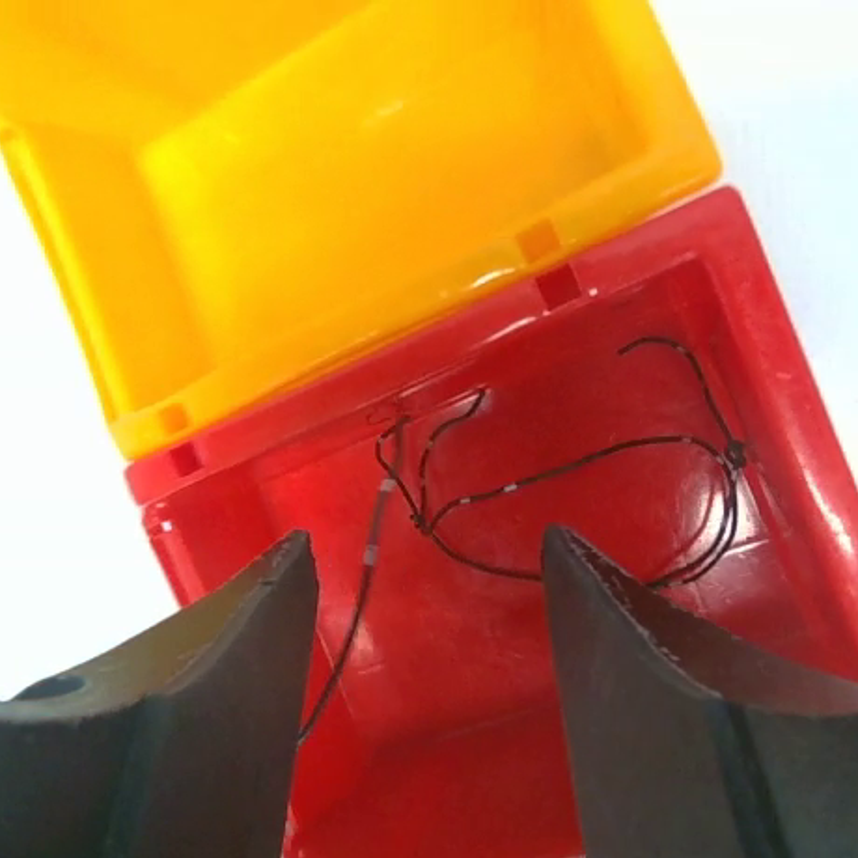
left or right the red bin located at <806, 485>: right
